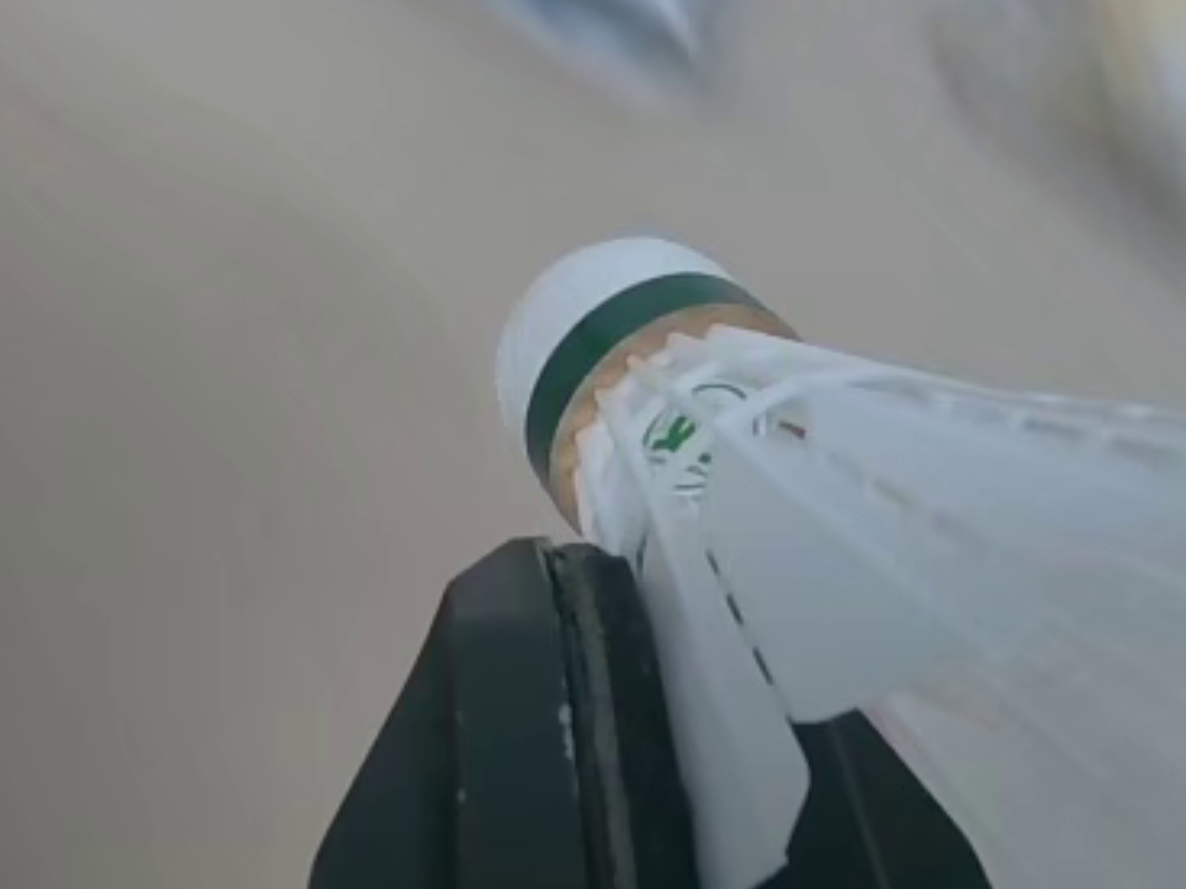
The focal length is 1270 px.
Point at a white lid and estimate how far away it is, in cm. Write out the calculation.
Pixel: (580, 282)
Edge pixels: (499, 380), (675, 243)
Size in pixels = √((675 - 499)² + (380 - 243)²) = 223 px
Real size ≈ 2.1 cm
Distance = focal length · real size / size in pixels = 1270 · 2.1 / 223 = 12.0 cm
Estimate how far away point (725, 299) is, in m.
0.110
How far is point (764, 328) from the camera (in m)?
0.106
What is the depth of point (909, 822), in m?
0.065
